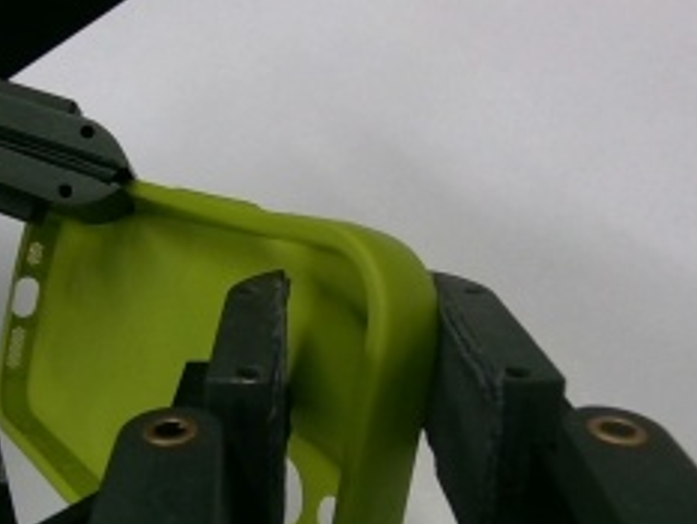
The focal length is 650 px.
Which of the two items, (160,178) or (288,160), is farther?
(160,178)

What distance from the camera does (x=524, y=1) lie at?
340 mm

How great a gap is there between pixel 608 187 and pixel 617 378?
0.081 meters

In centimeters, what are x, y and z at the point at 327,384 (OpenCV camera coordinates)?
(-0.4, 2.3, 12.3)

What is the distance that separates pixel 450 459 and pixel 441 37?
296 mm

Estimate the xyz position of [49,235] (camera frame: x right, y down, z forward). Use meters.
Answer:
(-0.112, -0.010, 0.235)

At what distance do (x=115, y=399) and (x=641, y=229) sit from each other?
0.193 meters

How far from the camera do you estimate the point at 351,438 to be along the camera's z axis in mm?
91

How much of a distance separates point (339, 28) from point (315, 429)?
12.01 inches

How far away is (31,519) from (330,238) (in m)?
0.231

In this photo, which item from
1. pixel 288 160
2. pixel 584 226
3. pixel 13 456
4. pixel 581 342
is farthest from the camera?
pixel 288 160

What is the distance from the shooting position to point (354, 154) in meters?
0.314

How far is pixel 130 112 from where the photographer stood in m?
0.402

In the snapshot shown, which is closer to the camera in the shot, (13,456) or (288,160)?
(13,456)

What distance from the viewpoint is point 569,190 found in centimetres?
26.3

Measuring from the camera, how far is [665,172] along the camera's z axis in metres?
0.254

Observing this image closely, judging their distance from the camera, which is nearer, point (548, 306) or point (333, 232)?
point (333, 232)

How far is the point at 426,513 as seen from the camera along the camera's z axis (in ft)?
0.677

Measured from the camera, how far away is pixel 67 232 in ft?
0.761

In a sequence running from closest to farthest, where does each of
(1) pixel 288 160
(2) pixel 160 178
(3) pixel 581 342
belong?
(3) pixel 581 342 → (1) pixel 288 160 → (2) pixel 160 178

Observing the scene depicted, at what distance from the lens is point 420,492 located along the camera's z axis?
0.211 meters

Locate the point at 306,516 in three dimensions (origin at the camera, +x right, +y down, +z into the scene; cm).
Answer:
(-0.8, 4.9, 12.2)

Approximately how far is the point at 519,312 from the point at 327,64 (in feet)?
0.633
